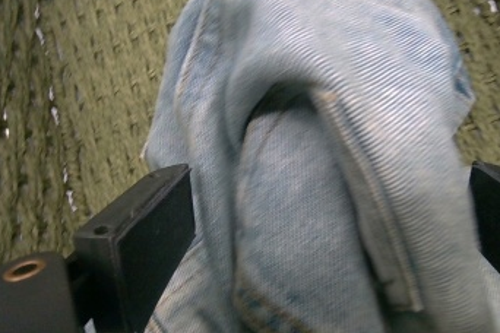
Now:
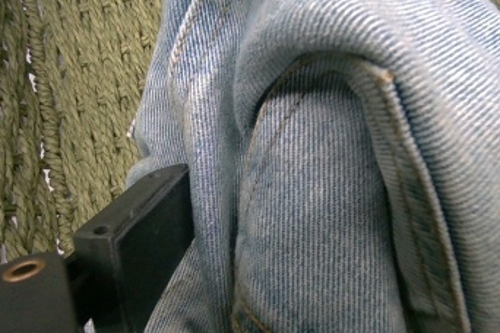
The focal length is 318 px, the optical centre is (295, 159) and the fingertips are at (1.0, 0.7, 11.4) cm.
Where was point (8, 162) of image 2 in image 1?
[38, 186]
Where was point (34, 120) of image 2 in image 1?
[58, 149]
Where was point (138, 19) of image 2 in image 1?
[144, 55]
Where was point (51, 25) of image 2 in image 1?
[70, 65]
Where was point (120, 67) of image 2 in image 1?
[130, 98]
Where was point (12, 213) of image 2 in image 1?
[44, 230]
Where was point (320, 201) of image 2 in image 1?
[297, 194]
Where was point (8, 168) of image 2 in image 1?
[39, 191]
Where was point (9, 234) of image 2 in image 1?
[43, 247]
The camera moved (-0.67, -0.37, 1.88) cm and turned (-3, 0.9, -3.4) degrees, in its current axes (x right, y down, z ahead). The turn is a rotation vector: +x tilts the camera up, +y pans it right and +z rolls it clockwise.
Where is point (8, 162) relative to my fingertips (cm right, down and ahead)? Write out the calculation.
Same point in image 1: (38, 186)
Lens distortion: small
Corrected for the turn = (38, 186) rotated by (3, -0.9, 3.4) degrees = (29, 154)
Parallax in x = 29 - 8 = 21 px
Pixels from centre = 29 - 295 = -266 px
Depth = (focal length * move right - pixels from centre * move ahead) / parallax = (318 * (-0.67) - (-266) * 1.88) / 21 = (-213.06 - (-500.08)) / 21 = 287.02 / 21 = 13.7 cm
Right of the camera: about -12.5 cm
Down from the camera: about 0.2 cm
Offset = (right, down, depth) - fingertips = (-12.5, 0.2, 13.7) - (1.0, 0.7, 11.4) = (-13.5, -0.5, 2.3) cm
Would closing now pinch that exact spot? no
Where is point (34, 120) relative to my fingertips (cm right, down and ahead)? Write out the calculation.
Same point in image 1: (58, 149)
Lens distortion: small
Corrected for the turn = (58, 149) rotated by (3, -0.9, 3.4) degrees = (51, 118)
Parallax in x = 51 - 34 = 17 px
Pixels from centre = 51 - 295 = -244 px
Depth = (focal length * move right - pixels from centre * move ahead) / parallax = (318 * (-0.67) - (-244) * 1.88) / 17 = (-213.06 - (-458.72)) / 17 = 245.66 / 17 = 14.5 cm
Right of the camera: about -12.1 cm
Down from the camera: about -1.8 cm
Offset = (right, down, depth) - fingertips = (-12.1, -1.8, 14.5) - (1.0, 0.7, 11.4) = (-13.1, -2.5, 3.1) cm
Would closing now pinch that exact spot? no
